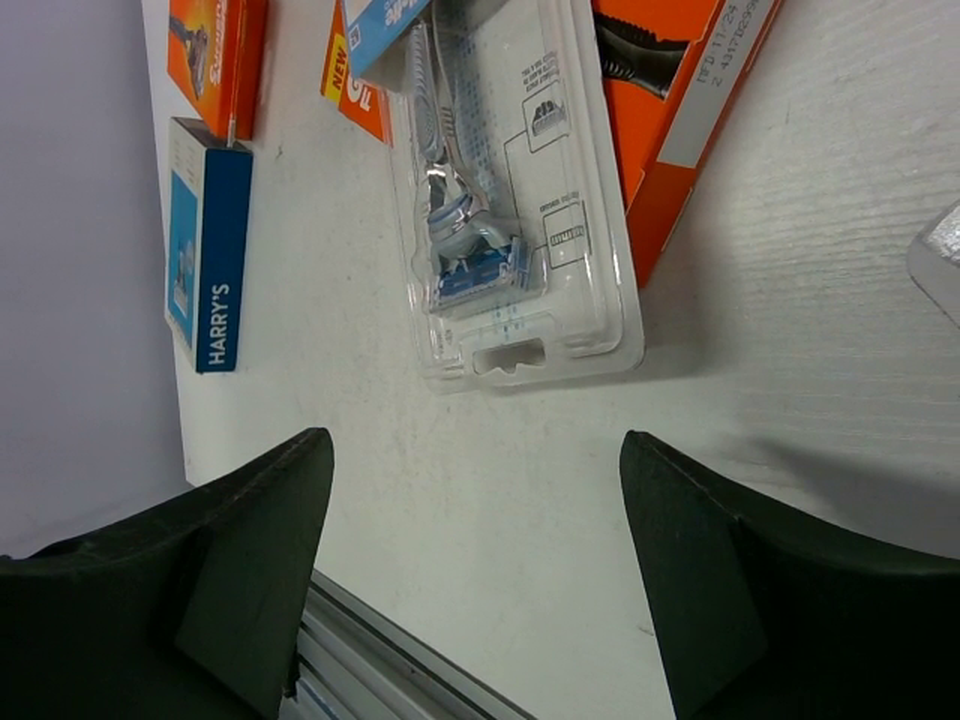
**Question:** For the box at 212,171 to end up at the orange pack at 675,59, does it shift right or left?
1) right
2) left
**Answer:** 1) right

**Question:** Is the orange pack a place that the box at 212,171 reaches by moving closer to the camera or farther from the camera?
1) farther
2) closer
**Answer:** 2) closer

